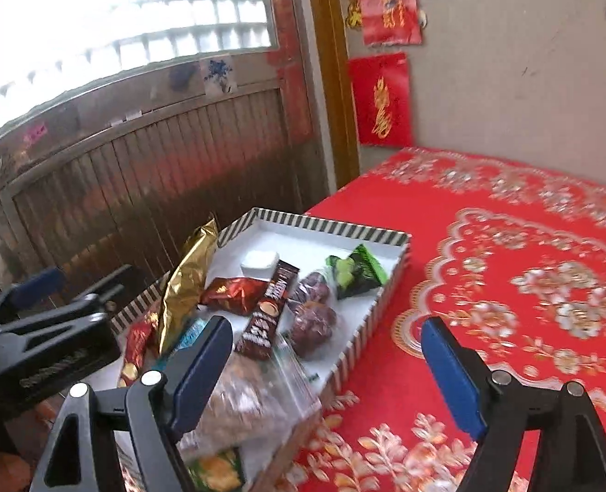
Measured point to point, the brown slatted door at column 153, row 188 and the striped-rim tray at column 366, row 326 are 42.4 centimetres apart.
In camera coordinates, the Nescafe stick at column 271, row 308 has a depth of 23.7 centimetres.
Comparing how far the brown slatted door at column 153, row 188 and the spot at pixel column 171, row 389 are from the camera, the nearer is the spot at pixel column 171, row 389.
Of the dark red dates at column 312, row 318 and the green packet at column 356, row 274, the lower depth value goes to the dark red dates.
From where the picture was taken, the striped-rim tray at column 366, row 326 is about 21.1 centimetres away.
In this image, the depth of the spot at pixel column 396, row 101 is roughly 63.2 centimetres.
